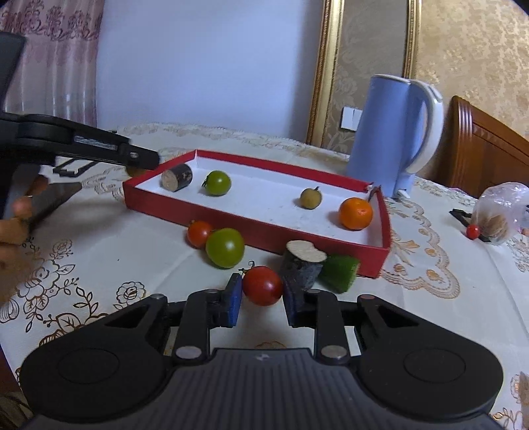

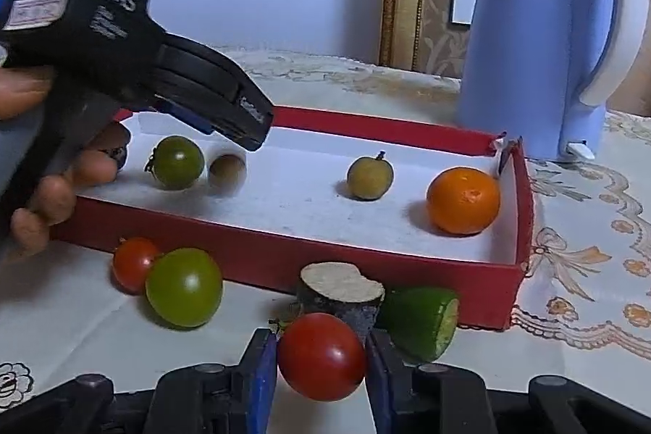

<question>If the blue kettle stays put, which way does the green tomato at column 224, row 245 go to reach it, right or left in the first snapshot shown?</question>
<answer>right</answer>
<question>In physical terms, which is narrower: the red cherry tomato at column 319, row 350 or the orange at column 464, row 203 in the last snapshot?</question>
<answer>the red cherry tomato</answer>
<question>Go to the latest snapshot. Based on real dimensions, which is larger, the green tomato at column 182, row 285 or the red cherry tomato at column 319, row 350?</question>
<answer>the green tomato</answer>
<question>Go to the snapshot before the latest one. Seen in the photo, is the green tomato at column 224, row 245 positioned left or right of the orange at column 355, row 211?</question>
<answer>left</answer>
